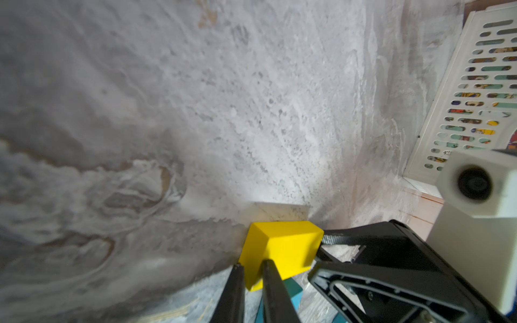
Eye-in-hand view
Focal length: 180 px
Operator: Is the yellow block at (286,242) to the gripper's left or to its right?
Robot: right
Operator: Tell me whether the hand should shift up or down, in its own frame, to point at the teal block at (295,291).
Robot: down
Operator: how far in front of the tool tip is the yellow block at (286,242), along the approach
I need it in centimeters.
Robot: approx. 0.9 cm
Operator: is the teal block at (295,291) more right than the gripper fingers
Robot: yes
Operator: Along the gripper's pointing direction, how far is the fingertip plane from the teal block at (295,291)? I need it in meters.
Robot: approx. 0.015 m
